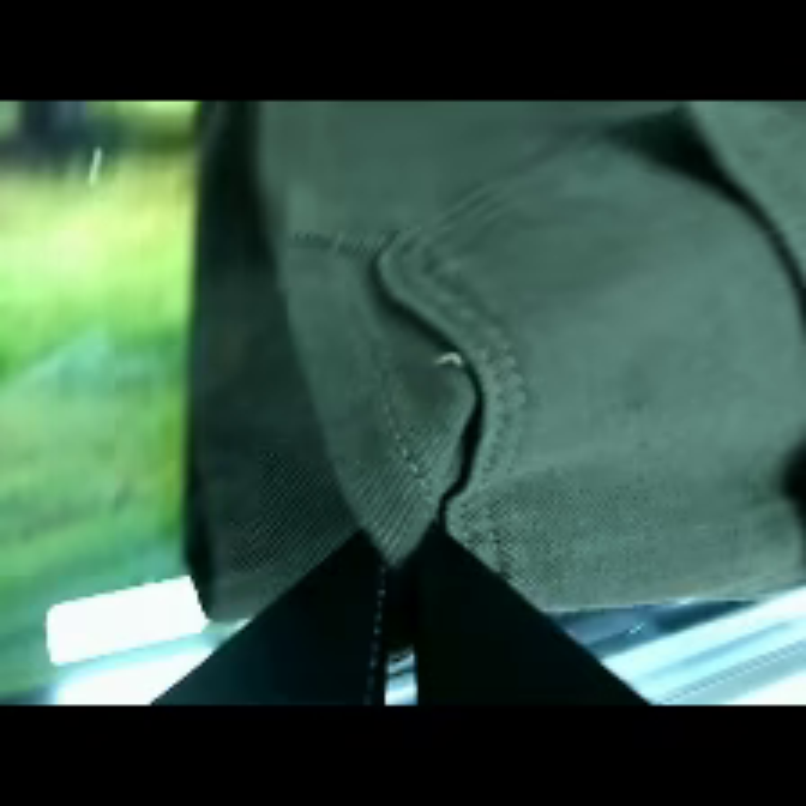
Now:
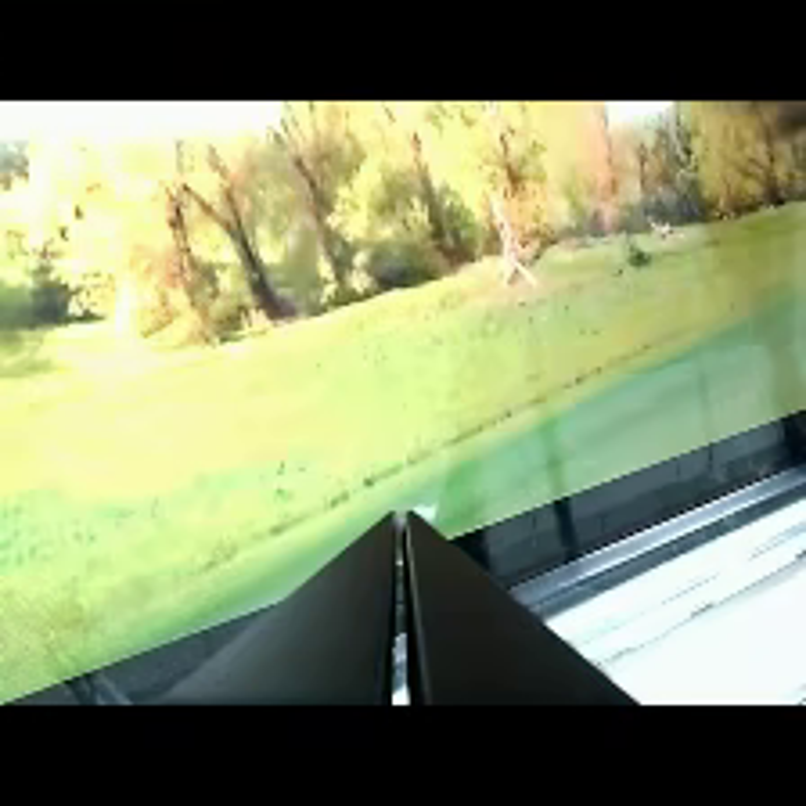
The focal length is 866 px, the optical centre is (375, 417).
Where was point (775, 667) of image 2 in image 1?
out of view
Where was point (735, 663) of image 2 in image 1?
out of view
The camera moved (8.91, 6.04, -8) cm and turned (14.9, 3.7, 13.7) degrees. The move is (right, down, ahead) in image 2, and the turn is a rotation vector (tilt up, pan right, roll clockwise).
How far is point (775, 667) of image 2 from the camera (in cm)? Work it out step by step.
Same point in image 1: out of view, so can't triangulate
Estimated depth ≈ 56.7 cm
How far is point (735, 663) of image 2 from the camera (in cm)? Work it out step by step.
Same point in image 1: out of view, so can't triangulate
Estimated depth ≈ 54.8 cm
